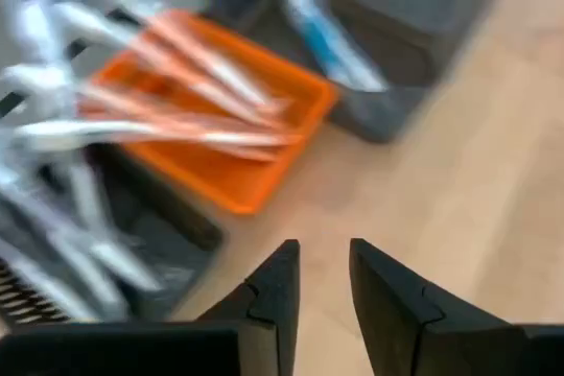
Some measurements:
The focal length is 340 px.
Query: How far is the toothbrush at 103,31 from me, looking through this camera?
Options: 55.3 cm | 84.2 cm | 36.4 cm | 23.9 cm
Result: 23.9 cm
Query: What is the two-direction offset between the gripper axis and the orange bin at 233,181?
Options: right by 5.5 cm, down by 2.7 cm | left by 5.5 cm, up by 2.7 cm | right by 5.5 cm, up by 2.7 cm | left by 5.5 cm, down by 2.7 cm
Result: left by 5.5 cm, down by 2.7 cm
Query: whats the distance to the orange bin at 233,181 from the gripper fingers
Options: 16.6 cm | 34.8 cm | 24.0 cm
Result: 16.6 cm
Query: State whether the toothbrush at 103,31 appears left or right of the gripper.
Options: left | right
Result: left
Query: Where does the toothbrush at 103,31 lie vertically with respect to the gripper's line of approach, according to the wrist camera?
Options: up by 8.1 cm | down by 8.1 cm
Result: up by 8.1 cm
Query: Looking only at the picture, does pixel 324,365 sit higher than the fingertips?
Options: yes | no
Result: no
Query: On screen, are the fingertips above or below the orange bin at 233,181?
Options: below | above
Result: below
